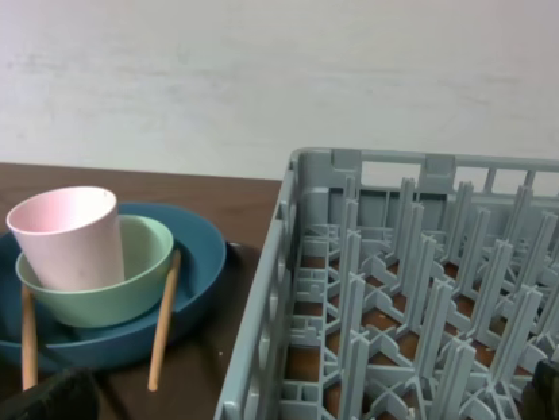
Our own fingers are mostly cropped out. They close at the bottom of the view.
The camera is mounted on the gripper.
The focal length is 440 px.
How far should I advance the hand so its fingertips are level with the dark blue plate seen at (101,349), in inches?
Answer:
6.0 inches.
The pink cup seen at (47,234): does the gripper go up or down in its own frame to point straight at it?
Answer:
Down.
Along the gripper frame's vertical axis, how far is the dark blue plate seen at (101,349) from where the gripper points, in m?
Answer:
0.108 meters down.
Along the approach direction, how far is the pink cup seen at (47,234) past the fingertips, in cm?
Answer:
19.8 centimeters.
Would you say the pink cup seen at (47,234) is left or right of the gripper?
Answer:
Left.
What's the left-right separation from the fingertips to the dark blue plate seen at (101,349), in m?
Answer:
0.131 meters left.
